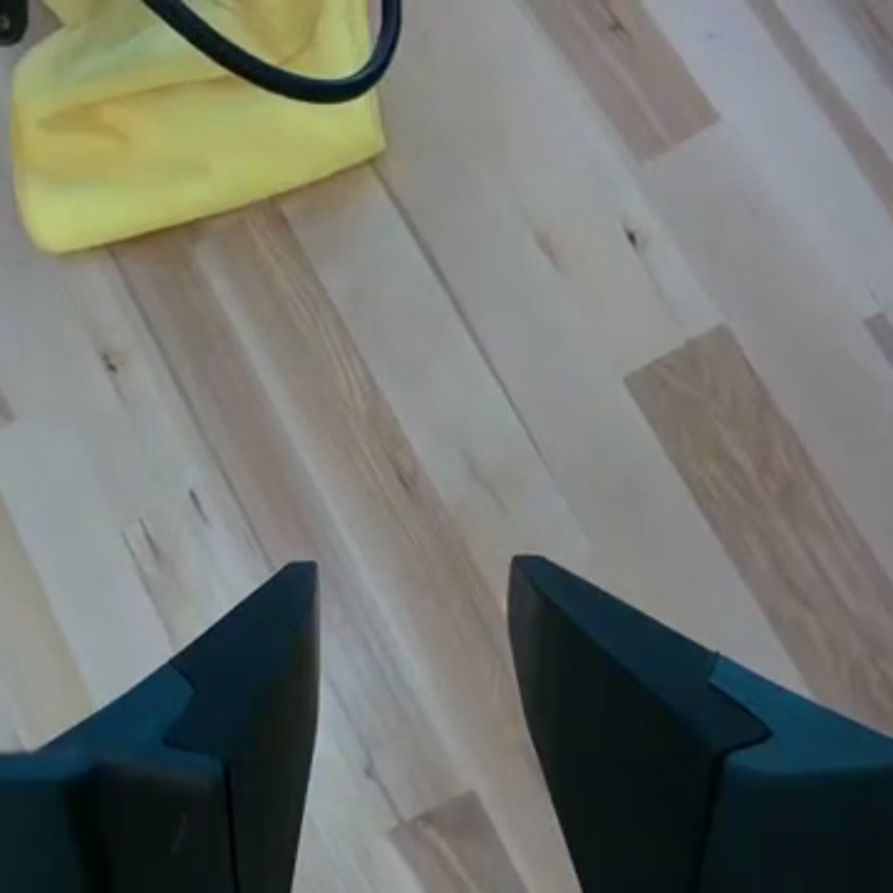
Operator: In standard image coordinates, is the x value of the yellow towel seen at (x=155, y=145) less than half the image width?
Robot: yes
Operator: Suppose the image is mirrored across its horizontal midline. Is the yellow towel seen at (x=155, y=145) then left or right of centre?
Robot: left
